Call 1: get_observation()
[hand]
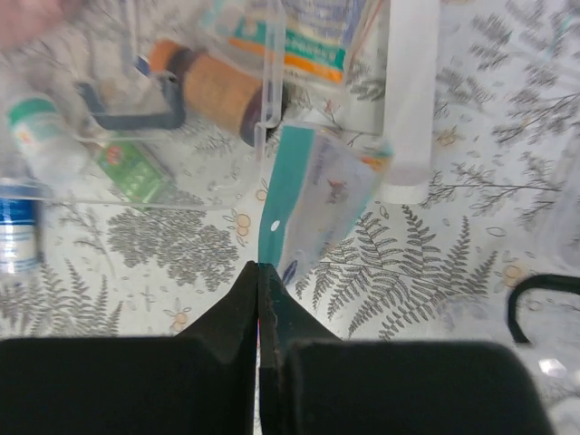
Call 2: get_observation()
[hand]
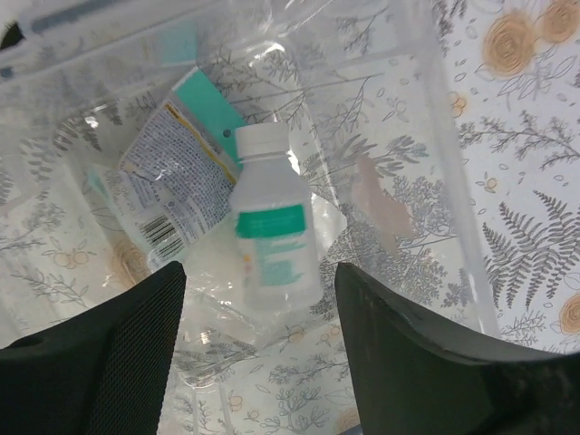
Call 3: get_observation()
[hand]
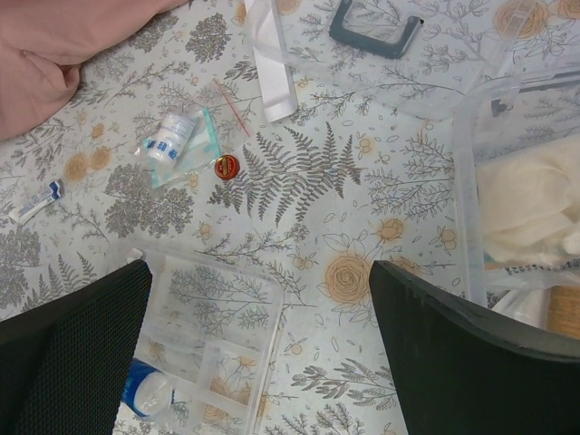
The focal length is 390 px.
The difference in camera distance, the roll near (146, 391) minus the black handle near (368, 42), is -10 cm.
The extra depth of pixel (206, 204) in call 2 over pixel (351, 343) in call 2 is 9 cm.
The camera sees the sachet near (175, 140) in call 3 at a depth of 40 cm.
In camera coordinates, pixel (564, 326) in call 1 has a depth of 25 cm.
